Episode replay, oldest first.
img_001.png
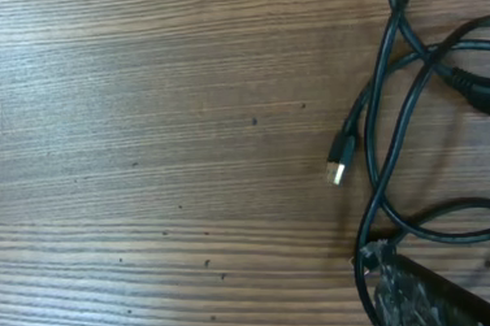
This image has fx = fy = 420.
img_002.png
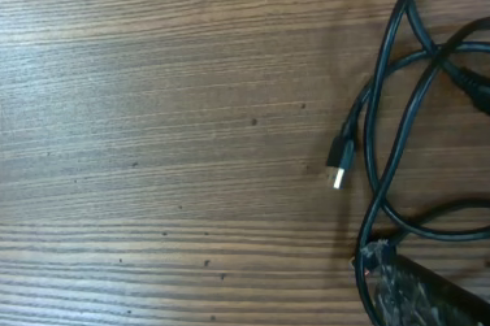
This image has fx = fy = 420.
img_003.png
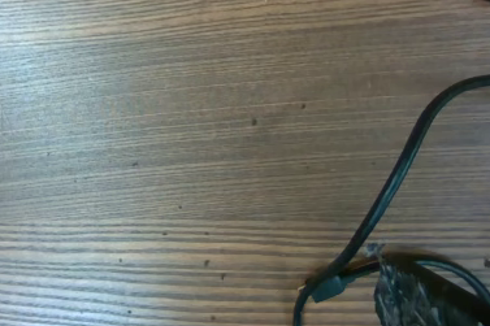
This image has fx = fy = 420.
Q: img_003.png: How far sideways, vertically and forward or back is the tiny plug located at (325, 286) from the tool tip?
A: right 9.2 centimetres, then down 14.1 centimetres, then forward 12.6 centimetres
